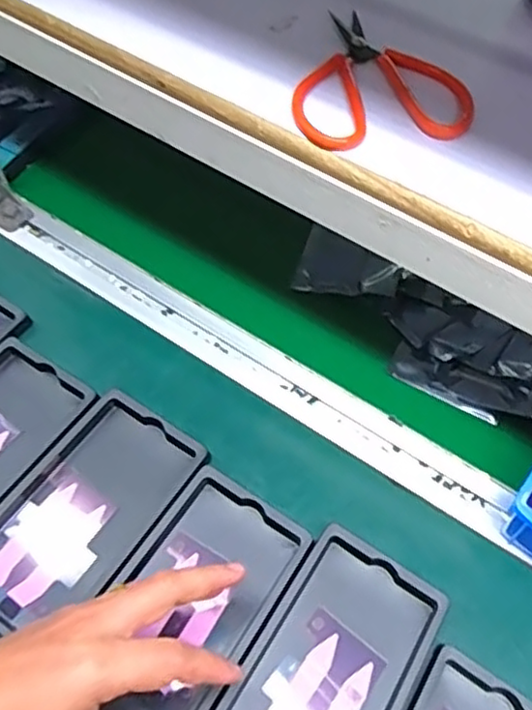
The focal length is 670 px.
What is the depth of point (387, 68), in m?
0.393
